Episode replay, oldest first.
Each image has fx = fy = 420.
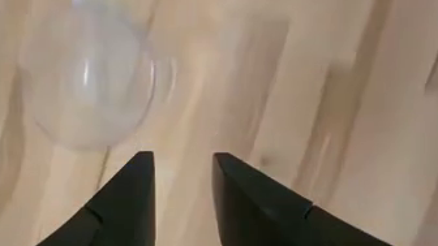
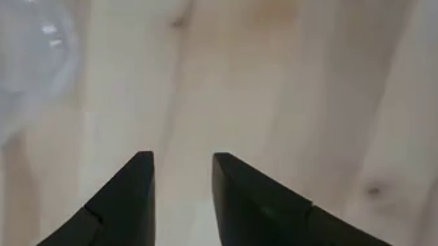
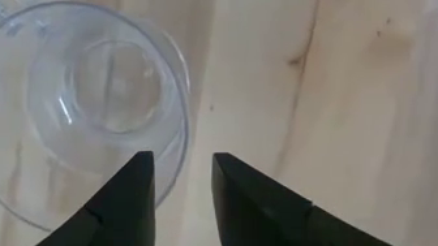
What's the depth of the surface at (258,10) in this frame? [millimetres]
199 millimeters.

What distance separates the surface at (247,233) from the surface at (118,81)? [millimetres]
136 millimeters.

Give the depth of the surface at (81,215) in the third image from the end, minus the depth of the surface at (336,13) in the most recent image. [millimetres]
-130 millimeters.

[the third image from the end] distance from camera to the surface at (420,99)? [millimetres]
282 millimeters.

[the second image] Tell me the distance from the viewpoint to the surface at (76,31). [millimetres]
192 millimeters.

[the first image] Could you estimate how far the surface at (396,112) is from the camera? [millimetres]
283 millimeters.

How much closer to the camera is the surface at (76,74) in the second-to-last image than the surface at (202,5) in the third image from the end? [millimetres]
81 millimeters.

